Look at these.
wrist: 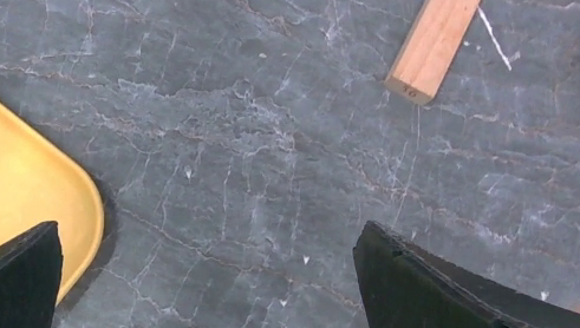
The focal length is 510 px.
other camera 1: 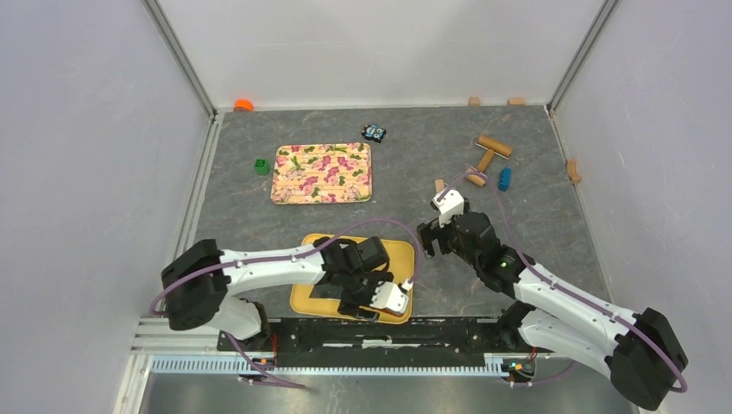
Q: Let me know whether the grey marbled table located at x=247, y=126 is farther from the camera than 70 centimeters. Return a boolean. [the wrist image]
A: false
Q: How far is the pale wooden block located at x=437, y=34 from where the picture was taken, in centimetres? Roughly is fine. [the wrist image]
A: approx. 28 centimeters
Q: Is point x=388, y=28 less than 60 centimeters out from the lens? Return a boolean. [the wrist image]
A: true
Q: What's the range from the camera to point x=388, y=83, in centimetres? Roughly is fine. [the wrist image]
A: approx. 28 centimeters
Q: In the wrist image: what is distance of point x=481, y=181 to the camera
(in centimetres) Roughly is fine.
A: approx. 28 centimeters
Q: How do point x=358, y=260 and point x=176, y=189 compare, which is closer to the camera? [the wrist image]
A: point x=358, y=260
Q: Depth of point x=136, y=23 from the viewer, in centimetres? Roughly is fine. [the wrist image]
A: approx. 27 centimeters
